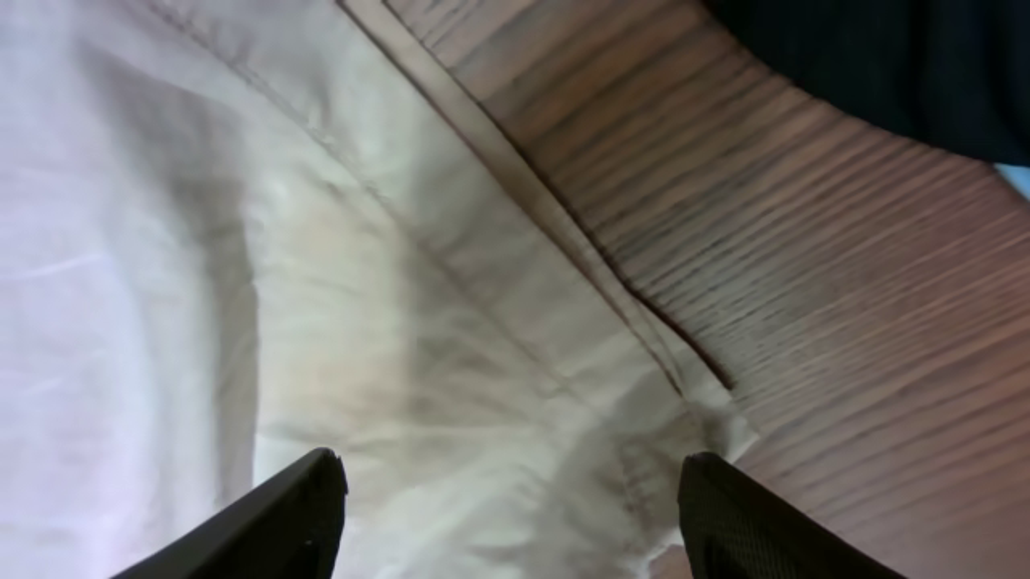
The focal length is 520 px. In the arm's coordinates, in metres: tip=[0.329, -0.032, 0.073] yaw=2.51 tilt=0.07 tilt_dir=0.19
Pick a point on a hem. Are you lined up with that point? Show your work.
Hem: at (551, 230)
Where the gripper would land: (524, 279)
Gap right in the image ≈ 0.008 m
Gap up in the image ≈ 0.017 m
Image right, in the arm's axes = (cos(yaw), sin(yaw)) = (cos(2.51), sin(2.51)) = (-0.807, 0.590)
Image up, in the arm's axes = (-sin(yaw), cos(yaw)) = (-0.590, -0.807)
Move = gap right · image right + gap up · image up = 0.008 · (-0.807, 0.590) + 0.017 · (-0.590, -0.807) = (-0.016, -0.009) m
Target = tip + move = (0.329, -0.032) + (-0.016, -0.009) = (0.313, -0.041) m
Distance to move = √((-0.016)² + (-0.009)²) = 0.018 m
Lined up (within 0.02 m)? 0.018 < 0.02, so yes
